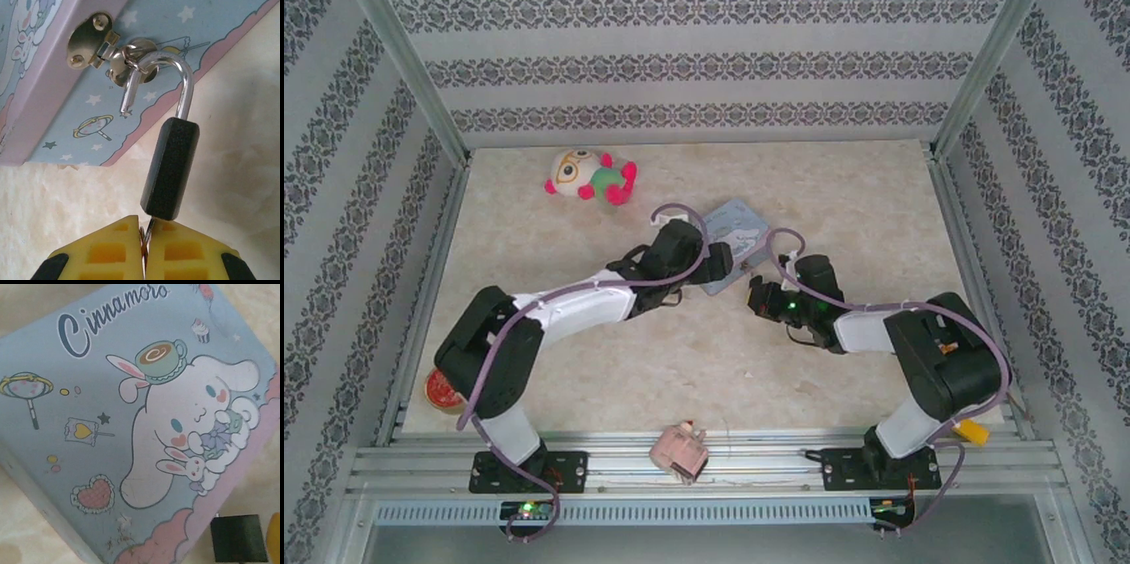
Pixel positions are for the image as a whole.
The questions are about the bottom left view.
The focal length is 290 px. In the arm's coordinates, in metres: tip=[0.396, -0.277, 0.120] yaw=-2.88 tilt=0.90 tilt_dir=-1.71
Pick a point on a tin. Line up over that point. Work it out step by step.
Tin: at (126, 411)
Where the gripper would land: (92, 525)
Offset right in the image ~ 0.015 m
Offset up in the image ~ 0.052 m
Image right, in the arm's axes = (cos(yaw), sin(yaw)) = (cos(-2.88), sin(-2.88)) = (-0.966, -0.259)
Image up, in the arm's axes = (-sin(yaw), cos(yaw)) = (0.259, -0.966)
Move = offset right * image right + offset up * image up = 0.015 * (-0.966, -0.259) + 0.052 * (0.259, -0.966) = (-0.001, -0.054) m
Target = tip + move = (0.396, -0.277) + (-0.001, -0.054) = (0.395, -0.331) m
Length of the move = sqrt((-0.001)**2 + (-0.054)**2) = 0.054 m
Lined up already (within 0.02 m)? 0.054 >= 0.02, so no
